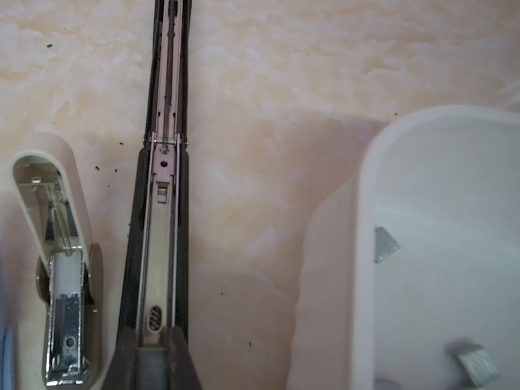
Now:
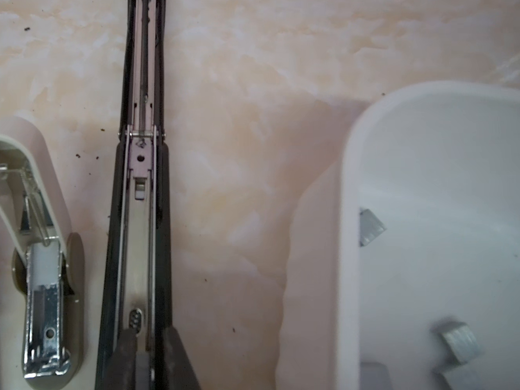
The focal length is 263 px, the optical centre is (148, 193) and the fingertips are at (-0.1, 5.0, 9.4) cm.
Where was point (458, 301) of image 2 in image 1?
[473, 323]
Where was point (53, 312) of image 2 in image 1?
[73, 321]
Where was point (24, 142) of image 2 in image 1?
[56, 156]
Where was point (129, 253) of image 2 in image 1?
[150, 254]
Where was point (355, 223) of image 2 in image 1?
[371, 239]
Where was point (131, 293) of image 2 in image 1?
[152, 294]
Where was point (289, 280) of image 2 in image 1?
[304, 295]
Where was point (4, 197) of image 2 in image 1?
[33, 208]
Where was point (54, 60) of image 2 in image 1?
[75, 75]
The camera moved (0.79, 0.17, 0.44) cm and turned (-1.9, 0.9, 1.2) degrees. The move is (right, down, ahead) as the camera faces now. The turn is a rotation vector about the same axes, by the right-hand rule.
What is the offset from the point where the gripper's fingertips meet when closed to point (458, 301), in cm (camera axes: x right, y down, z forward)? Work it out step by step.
In image 1: (473, 323)
Lens distortion: small
With the camera's turn undone = (473, 323) rotated by (1.9, -0.9, -1.2) degrees = (460, 303)
Shift in x = 460 − 458 = 2 px, too small to triangulate
Depth ≈ 13.2 cm
Right of the camera ≈ 15.6 cm
Down from the camera ≈ 5.1 cm
Offset = (right, down, depth) − fingertips = (15.6, 5.1, 13.2) − (-0.1, 5.0, 9.4) = (15.7, 0.1, 3.8) cm
Between the fingers? no
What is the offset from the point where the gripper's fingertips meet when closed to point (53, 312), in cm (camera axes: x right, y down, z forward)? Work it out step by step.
In image 1: (73, 321)
Lens distortion: small
With the camera's turn undone = (73, 321) rotated by (1.9, -0.9, -1.2) degrees = (72, 312)
Shift in x = 72 − 53 = 19 px
Pixels from centre = 72 − 148 = -76 px
Depth = (focal length × move right − pixels from centre × move ahead) ÷ shift = (263 × 0.79 − (-76) × 0.44) ÷ 19 = (207.77 − (-33.44)) ÷ 19 = 241.21 ÷ 19 = 12.7 cm
Right of the camera ≈ -4.6 cm
Down from the camera ≈ 5.4 cm
Offset = (right, down, depth) − fingertips = (-4.6, 5.4, 12.7) − (-0.1, 5.0, 9.4) = (-4.5, 0.4, 3.3) cm
Between the fingers? no
